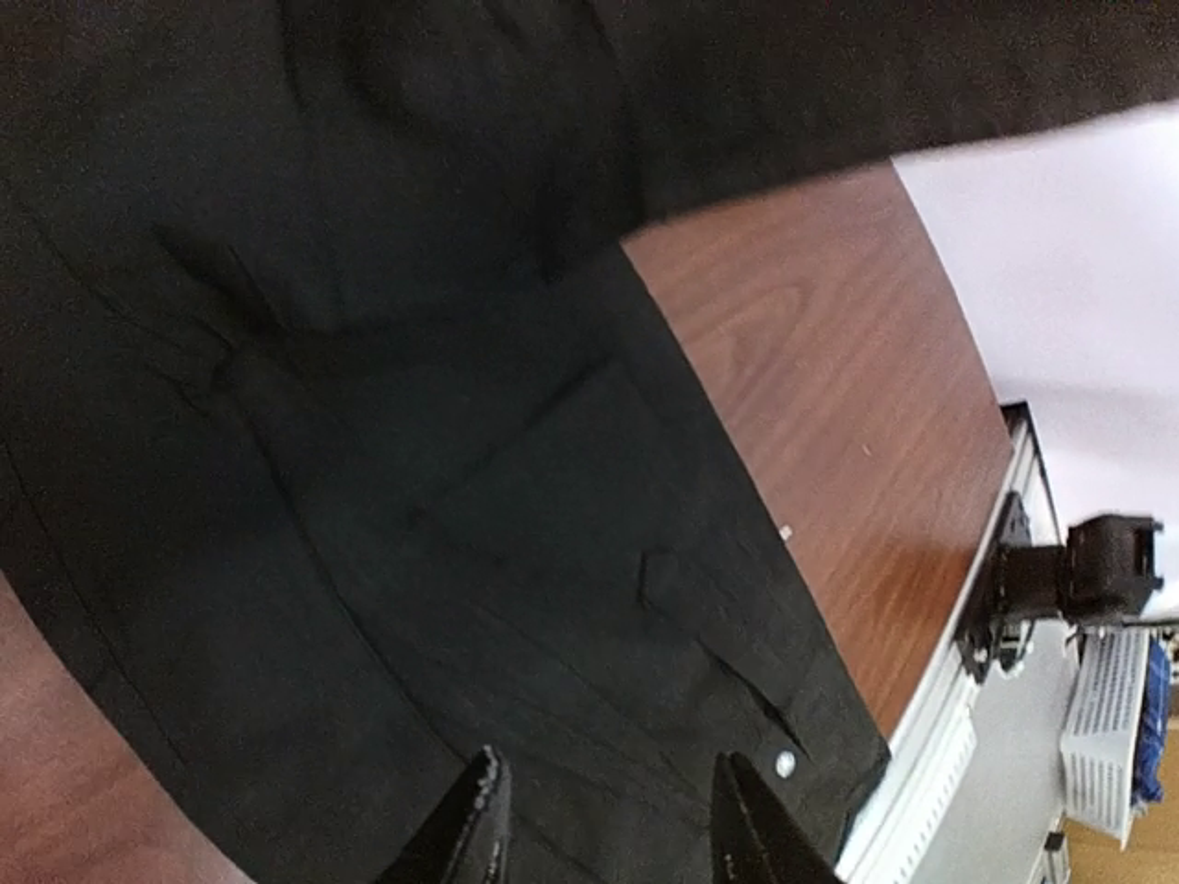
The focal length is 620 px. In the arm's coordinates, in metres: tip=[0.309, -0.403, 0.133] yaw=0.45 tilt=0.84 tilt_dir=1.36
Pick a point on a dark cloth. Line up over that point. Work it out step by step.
Dark cloth: at (378, 492)
Spot straight below the gripper: (406, 681)
Gap right in the image ~ -0.012 m
Gap up in the image ~ 0.062 m
Image right, in the arm's axes = (cos(yaw), sin(yaw)) = (cos(0.45), sin(0.45)) = (0.900, 0.435)
Image up, in the arm's axes = (-sin(yaw), cos(yaw)) = (-0.435, 0.900)
Move = gap right * image right + gap up * image up = -0.012 * (0.900, 0.435) + 0.062 * (-0.435, 0.900) = (-0.038, 0.051) m
New position = tip + move = (0.309, -0.403) + (-0.038, 0.051) = (0.271, -0.352) m
Distance to move = sqrt((-0.038)**2 + 0.051**2) = 0.064 m
Already lined up (within 0.02 m)? 0.064 >= 0.02, so no
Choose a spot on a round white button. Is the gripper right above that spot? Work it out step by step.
Round white button: at (787, 763)
Spot straight below the gripper: (406, 681)
Gap right in the image ~ 0.196 m
Gap up in the image ~ -0.061 m
Image right, in the arm's axes = (cos(yaw), sin(yaw)) = (cos(0.45), sin(0.45)) = (0.900, 0.435)
Image up, in the arm's axes = (-sin(yaw), cos(yaw)) = (-0.435, 0.900)
Move = gap right * image right + gap up * image up = 0.196 * (0.900, 0.435) + (-0.061) * (-0.435, 0.900) = (0.203, 0.030) m
New position = tip + move = (0.309, -0.403) + (0.203, 0.030) = (0.512, -0.373) m
Distance to move = sqrt(0.203**2 + 0.030**2) = 0.205 m
Lined up (within 0.02 m)? 0.205 >= 0.02, so no
